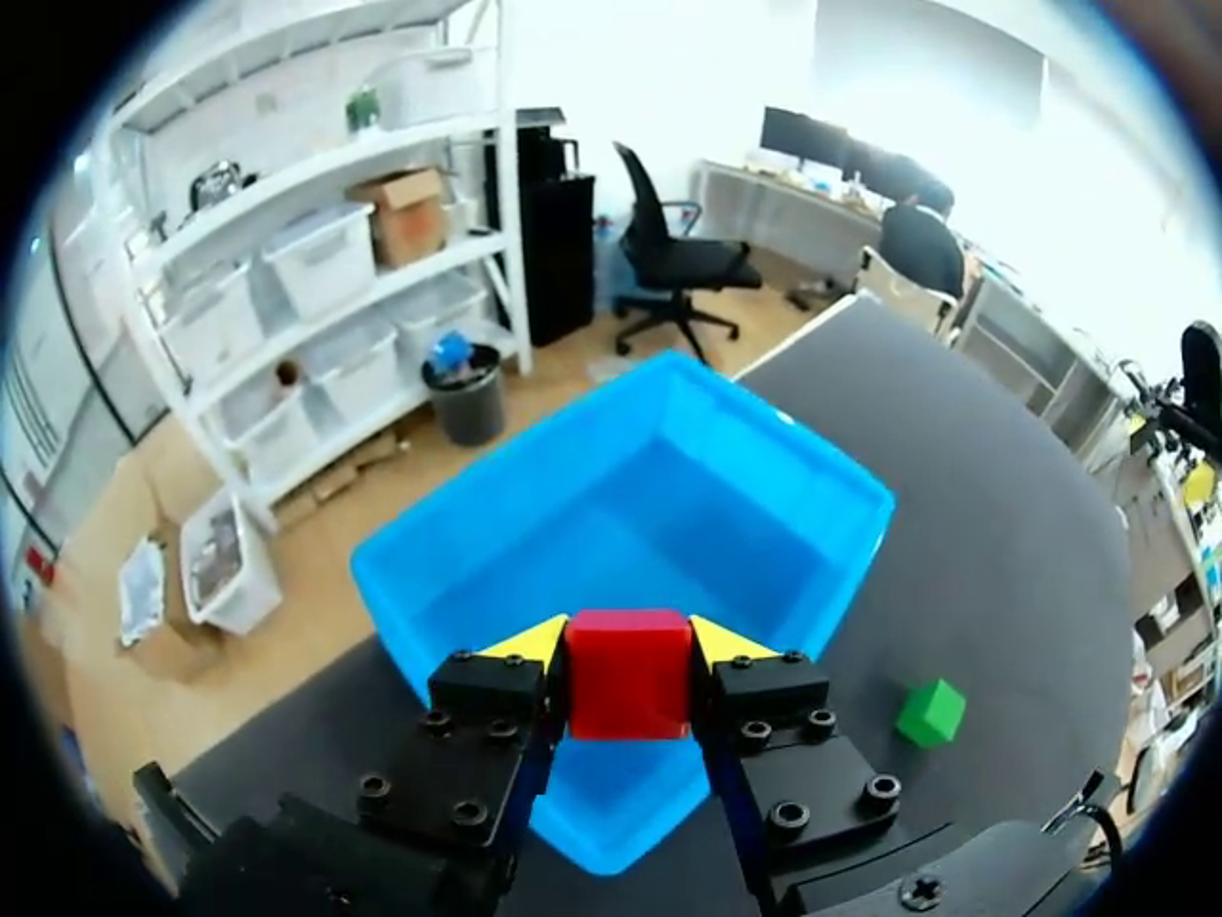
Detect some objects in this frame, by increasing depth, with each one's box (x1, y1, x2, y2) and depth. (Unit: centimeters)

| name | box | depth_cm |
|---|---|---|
| blue plastic bin | [351, 353, 894, 875] | 27.1 |
| white plastic container | [263, 203, 376, 319] | 65.4 |
| cardboard box | [348, 168, 447, 267] | 80.4 |
| white plastic container | [302, 309, 403, 422] | 93.4 |
| gray trash can | [422, 344, 506, 447] | 110.9 |
| white plastic container | [380, 271, 487, 378] | 114.8 |
| black office chair | [615, 143, 762, 363] | 122.9 |
| white desk | [693, 160, 880, 290] | 219.5 |

